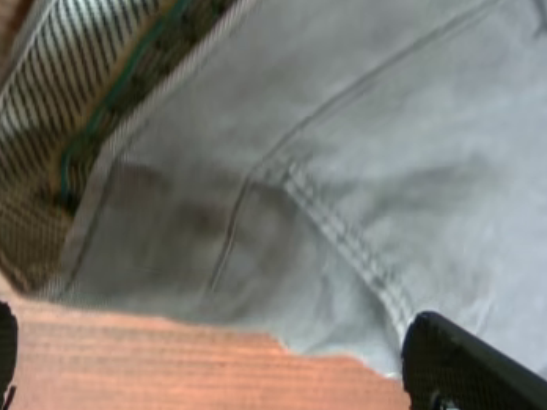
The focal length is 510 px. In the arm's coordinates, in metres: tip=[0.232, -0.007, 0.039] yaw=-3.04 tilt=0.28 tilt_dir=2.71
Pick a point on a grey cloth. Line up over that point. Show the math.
Grey cloth: at (420, 145)
Going straight down, the gripper lands at: (165, 166)
Offset right in the image ≈ 0.083 m
Offset up in the image ≈ -0.008 m, after correcting for the viewing angle (in raw pixels, the point is above the landing spot)
Image right, in the arm's axes = (cos(yaw), sin(yaw)) = (cos(-3.04), sin(-3.04)) = (-0.995, -0.101)
Image up, in the arm's axes = (-sin(yaw), cos(yaw)) = (0.101, -0.995)
Move = offset right × image right + offset up × image up = 0.083 × (-0.995, -0.101) + (-0.008) × (0.101, -0.995) = (-0.083, 0.000) m
New position = tip + move = (0.232, -0.007) + (-0.083, 0.000) = (0.149, -0.007) m
Distance to move = √((-0.083)² + 0.000²) = 0.083 m
Already lined up (within 0.02 m)? 0.083 ≥ 0.02, so no
